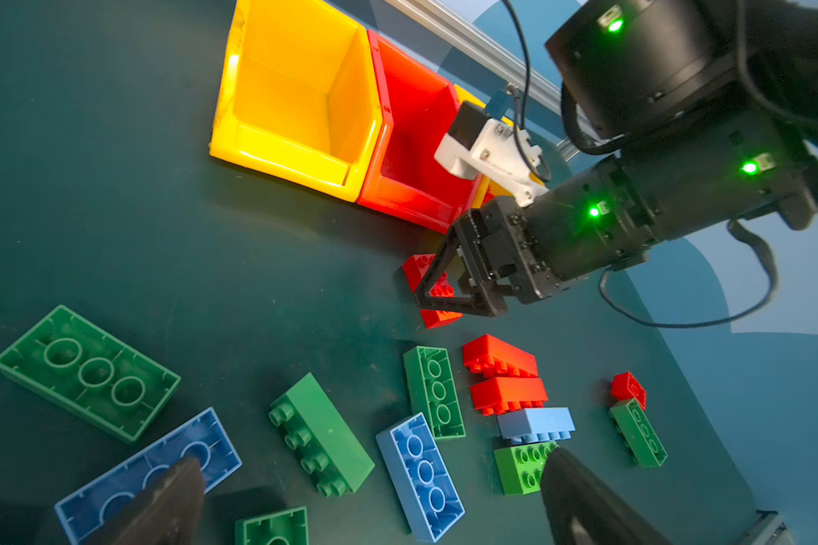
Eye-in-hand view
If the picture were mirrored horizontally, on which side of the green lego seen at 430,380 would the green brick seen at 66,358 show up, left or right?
right

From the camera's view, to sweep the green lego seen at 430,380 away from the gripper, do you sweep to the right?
yes

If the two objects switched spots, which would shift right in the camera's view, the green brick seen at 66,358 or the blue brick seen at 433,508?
the green brick

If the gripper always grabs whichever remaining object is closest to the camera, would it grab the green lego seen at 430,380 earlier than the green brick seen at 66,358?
no

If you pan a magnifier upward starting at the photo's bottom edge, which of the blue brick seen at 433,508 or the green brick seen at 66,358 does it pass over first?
the blue brick

